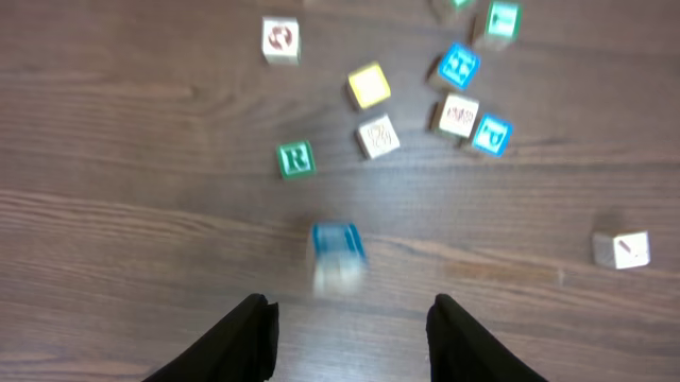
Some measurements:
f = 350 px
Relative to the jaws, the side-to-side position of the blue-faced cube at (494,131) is 0.14 metres to the right.
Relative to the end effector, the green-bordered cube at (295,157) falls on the left.
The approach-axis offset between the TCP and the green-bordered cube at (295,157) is 0.22 metres.
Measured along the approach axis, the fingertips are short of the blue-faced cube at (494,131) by 0.23 metres.
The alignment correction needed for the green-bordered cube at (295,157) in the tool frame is 0.04 metres to the left and 0.04 metres down.
